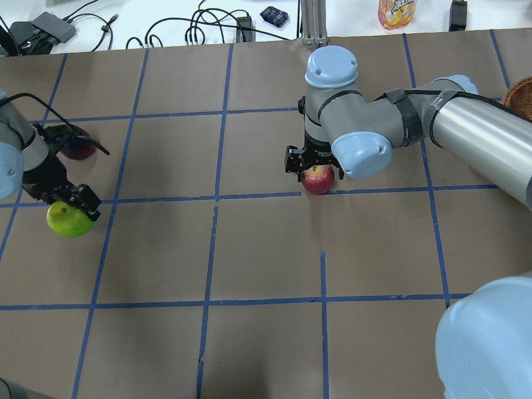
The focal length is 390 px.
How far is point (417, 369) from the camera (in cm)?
72.2
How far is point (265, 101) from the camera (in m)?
0.998
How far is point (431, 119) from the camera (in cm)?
52.1
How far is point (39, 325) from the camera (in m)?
0.797
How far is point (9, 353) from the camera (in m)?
0.777
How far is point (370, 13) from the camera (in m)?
1.215
